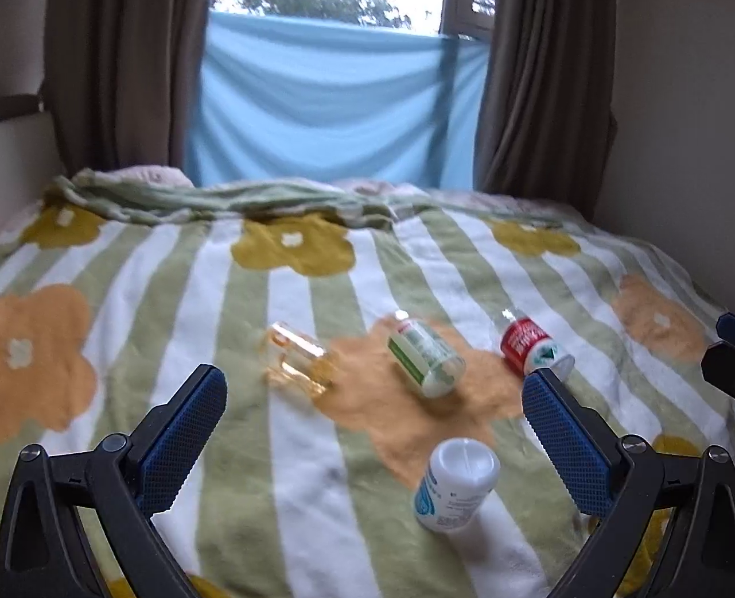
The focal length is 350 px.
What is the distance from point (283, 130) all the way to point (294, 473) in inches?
44.08

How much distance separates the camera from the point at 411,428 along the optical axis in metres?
0.363

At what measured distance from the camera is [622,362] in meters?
0.458

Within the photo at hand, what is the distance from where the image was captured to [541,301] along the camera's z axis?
60.5 cm

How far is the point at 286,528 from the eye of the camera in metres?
0.247

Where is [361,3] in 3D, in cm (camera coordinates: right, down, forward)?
(-2.8, -103.6, 92.6)

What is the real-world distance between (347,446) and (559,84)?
4.478 feet

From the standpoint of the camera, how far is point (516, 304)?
598 mm

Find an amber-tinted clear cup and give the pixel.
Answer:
(300, 358)

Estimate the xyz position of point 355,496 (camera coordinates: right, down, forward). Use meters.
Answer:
(-0.012, 0.180, 0.287)

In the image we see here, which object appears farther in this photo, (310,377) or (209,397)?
(310,377)

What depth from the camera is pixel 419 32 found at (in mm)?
1024

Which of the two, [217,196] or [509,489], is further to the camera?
[217,196]

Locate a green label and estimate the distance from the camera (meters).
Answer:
[426,358], 0.390 meters

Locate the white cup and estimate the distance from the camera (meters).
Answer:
(457,484), 0.237 meters

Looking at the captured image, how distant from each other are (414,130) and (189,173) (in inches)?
33.11

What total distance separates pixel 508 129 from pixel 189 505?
1.304m

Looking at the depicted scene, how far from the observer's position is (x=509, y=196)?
1.225 meters

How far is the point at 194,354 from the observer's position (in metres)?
0.416

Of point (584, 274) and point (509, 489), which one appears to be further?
point (584, 274)

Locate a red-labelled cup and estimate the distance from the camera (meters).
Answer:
(535, 349), 0.408 meters
